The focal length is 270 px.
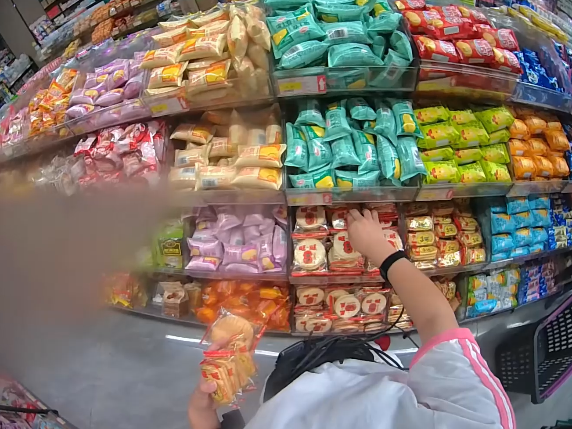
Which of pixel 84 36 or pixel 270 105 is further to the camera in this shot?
pixel 84 36

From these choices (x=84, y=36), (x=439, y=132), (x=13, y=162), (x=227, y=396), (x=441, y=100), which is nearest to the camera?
(x=227, y=396)

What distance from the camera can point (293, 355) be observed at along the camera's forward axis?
0.460m

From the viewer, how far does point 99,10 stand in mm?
1570

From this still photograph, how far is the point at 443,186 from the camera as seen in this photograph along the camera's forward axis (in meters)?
0.539

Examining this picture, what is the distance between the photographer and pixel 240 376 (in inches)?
15.38

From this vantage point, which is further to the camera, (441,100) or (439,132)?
(441,100)

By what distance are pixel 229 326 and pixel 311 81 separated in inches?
19.14

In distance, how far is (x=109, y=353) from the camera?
4.673ft

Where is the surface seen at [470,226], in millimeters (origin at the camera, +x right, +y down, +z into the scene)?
(560, 46, 674)

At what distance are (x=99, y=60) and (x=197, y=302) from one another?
0.894m

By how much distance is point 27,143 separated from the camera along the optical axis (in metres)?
0.586

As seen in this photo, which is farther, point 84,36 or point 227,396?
point 84,36

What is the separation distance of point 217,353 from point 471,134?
0.678m

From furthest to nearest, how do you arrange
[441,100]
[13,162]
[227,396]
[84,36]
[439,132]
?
[84,36], [13,162], [441,100], [439,132], [227,396]

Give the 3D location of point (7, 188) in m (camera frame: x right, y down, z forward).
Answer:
(-1.139, -0.086, 0.666)

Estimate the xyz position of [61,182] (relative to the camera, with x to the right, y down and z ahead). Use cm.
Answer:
(-67.8, -8.7, 61.5)

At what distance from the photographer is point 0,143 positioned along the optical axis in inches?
23.17

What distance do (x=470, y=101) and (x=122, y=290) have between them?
1294 mm

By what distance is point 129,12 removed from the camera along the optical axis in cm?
160.1

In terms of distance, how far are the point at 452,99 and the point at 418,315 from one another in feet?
1.701

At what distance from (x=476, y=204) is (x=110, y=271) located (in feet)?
4.365

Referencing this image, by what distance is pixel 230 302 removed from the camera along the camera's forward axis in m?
0.783
